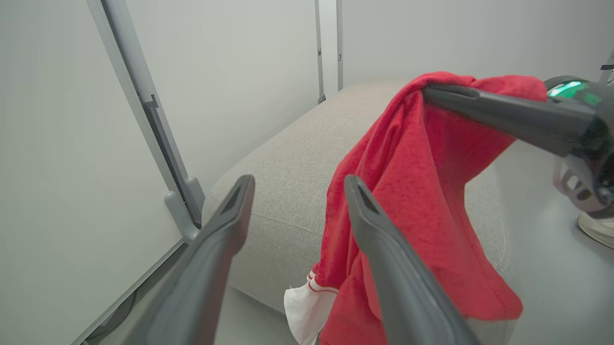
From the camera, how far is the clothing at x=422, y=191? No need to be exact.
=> 14cm
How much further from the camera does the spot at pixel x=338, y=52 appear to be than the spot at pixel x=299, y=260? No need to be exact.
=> 92cm
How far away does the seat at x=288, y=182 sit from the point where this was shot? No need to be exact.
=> 44cm
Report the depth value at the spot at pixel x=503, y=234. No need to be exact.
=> 31cm
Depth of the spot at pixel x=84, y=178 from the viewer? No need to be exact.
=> 49cm
